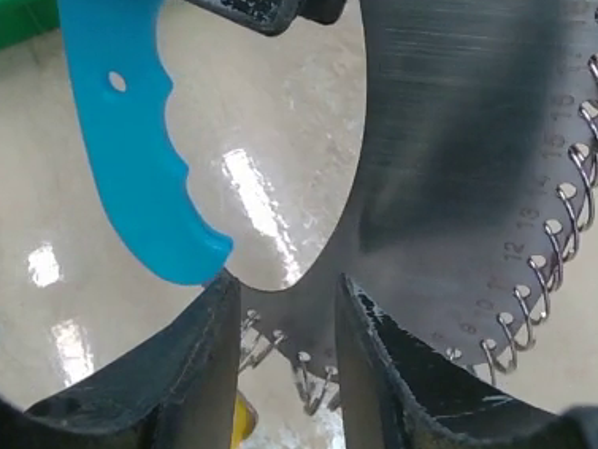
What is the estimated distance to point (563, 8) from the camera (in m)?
0.114

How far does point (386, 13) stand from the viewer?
12.3 centimetres

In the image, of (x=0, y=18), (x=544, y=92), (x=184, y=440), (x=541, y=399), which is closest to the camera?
(x=184, y=440)

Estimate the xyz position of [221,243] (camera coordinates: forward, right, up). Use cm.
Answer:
(16.7, -2.1, -0.5)

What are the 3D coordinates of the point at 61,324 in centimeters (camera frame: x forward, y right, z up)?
(41.5, -15.9, -6.7)

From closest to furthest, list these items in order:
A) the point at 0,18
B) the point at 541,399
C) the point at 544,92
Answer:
1. the point at 544,92
2. the point at 541,399
3. the point at 0,18

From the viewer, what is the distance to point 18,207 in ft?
1.444

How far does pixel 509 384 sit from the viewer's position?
0.407 meters

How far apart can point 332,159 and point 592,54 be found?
340 millimetres

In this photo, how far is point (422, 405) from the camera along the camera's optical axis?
7.7 cm

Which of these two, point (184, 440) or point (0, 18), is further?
point (0, 18)

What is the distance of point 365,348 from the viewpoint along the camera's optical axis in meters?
0.099

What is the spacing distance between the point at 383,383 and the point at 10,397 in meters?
0.383

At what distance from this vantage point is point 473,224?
142 mm

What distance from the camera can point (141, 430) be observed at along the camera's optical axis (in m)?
0.063

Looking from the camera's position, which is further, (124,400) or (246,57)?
(246,57)

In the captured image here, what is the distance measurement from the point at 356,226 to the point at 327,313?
3.0 cm

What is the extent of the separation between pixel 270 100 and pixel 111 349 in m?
0.212

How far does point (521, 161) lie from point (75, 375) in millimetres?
353

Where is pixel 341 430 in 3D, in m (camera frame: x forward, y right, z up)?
(0.397, 0.027, -0.130)

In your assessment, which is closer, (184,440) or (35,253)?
(184,440)

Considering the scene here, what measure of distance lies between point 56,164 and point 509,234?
0.385 m

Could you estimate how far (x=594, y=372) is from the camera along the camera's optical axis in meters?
0.410
